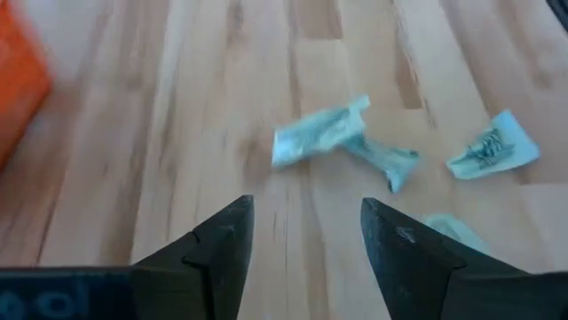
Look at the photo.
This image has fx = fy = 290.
Q1. How far above or below the gripper's pointing line is the orange bin located at (24, 78) in the wrist camera image? Reply in plain English.
A1. Seen from the wrist camera, the orange bin located at (24, 78) sits off the gripper axis vertically, at 45 mm up.

Q2. fingertips to the orange bin located at (24, 78), forward component along the gripper's pointing direction only? Reply in plain English.
A2. The approach depth from the fingertips to the orange bin located at (24, 78) is about 75 mm.

Q3. What left-right shift would put the TCP in line with the orange bin located at (24, 78)? Reply in plain English.
A3. The lateral move that lines the hand up with the orange bin located at (24, 78) is 162 mm to the left.

